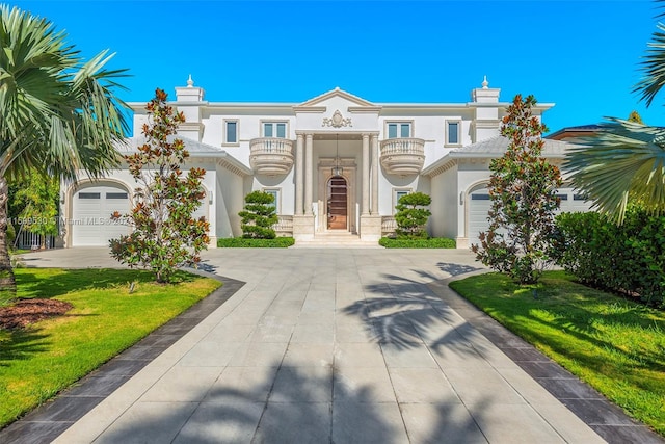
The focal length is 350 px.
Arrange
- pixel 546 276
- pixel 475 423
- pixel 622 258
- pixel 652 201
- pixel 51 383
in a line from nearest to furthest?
pixel 475 423 < pixel 51 383 < pixel 652 201 < pixel 622 258 < pixel 546 276

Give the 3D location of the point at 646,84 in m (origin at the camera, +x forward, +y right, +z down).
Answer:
(5.14, 4.63, -2.02)

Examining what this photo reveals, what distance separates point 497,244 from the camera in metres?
8.00

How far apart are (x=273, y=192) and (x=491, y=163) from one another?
16.3 meters

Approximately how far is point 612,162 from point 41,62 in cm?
814

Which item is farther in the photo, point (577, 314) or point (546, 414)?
point (577, 314)

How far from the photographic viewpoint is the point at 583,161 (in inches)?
183

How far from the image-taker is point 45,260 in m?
13.1

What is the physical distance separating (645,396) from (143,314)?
652 cm

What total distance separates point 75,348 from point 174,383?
5.66ft

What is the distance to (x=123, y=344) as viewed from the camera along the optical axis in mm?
4457

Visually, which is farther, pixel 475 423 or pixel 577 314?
pixel 577 314

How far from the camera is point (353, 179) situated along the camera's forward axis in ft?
76.9

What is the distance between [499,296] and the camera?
705 centimetres

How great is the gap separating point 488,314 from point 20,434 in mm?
6079

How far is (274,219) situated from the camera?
64.2ft

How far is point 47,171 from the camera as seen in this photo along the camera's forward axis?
25.9 feet

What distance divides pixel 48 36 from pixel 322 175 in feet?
60.4

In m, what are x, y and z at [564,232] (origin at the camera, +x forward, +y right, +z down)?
(8.77, 5.83, 0.26)

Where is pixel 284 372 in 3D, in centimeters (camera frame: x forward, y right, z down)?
(374, -52, 161)

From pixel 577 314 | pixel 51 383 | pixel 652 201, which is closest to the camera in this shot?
pixel 51 383

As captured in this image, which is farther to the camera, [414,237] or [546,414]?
[414,237]

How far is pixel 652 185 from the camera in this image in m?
4.52
